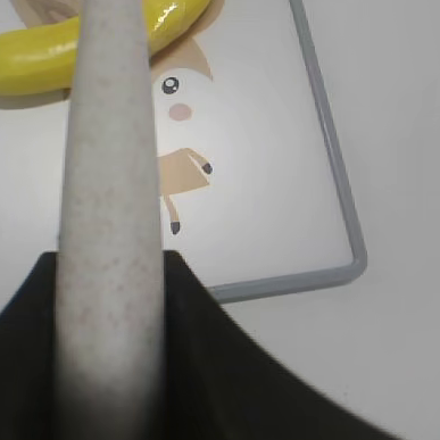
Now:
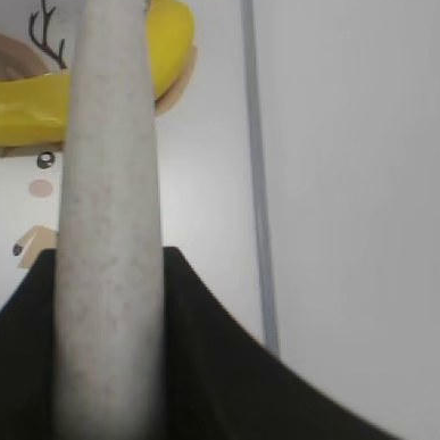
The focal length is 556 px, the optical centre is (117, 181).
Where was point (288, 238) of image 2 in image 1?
[352, 126]
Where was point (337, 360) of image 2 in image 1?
[418, 232]
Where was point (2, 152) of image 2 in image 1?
[63, 95]
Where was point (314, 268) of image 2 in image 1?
[382, 151]
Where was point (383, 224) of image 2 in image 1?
out of view
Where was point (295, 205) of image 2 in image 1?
[353, 93]
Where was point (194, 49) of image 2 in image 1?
out of view
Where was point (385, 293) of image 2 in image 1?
out of view
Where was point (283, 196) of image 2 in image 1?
[341, 87]
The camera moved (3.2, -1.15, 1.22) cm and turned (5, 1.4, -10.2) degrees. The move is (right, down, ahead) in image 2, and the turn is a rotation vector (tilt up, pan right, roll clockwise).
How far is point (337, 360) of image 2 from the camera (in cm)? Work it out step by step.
Same point in image 1: (418, 232)
Lens distortion: small
With the camera's turn undone = (418, 232) rotated by (-5, -1.4, 10.2) degrees = (387, 332)
Shift in x = 387 - 337 = 50 px
Pixels from centre = 387 - 117 = 270 px
Depth = (focal length * move right - pixels from centre * move ahead) / shift = (556 * 3.2 - 270 * 1.22) / 50 = (1779.2 - 329.4) / 50 = 1449.8 / 50 = 29.0 cm
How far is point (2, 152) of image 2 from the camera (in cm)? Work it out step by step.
Same point in image 1: (63, 95)
Lens distortion: small
With the camera's turn undone = (63, 95) rotated by (-5, -1.4, 10.2) degrees = (62, 134)
Shift in x = 62 - 2 = 60 px
Pixels from centre = 62 - 117 = -55 px
Depth = (focal length * move right - pixels from centre * move ahead) / shift = (556 * 3.2 - (-55) * 1.22) / 60 = (1779.2 - (-67.1)) / 60 = 1846.3 / 60 = 30.8 cm
